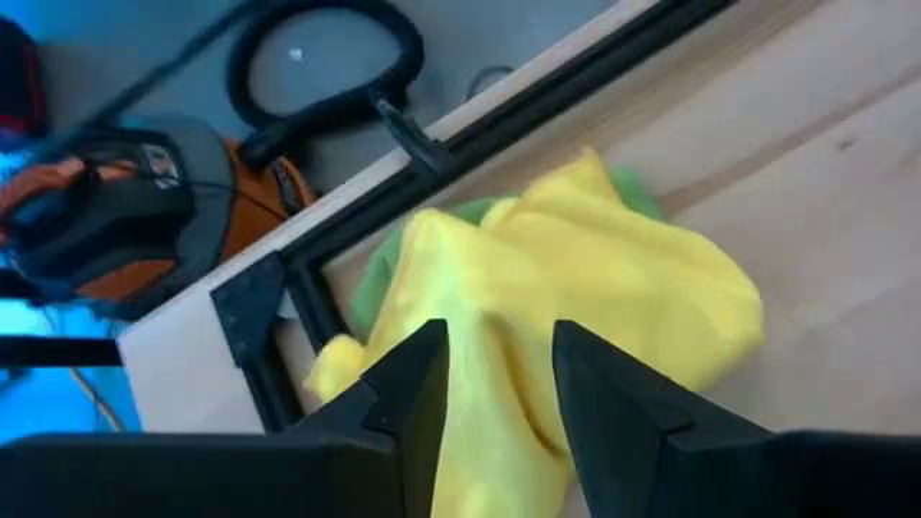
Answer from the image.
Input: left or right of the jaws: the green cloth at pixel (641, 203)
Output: right
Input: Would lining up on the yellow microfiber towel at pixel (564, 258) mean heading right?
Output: yes
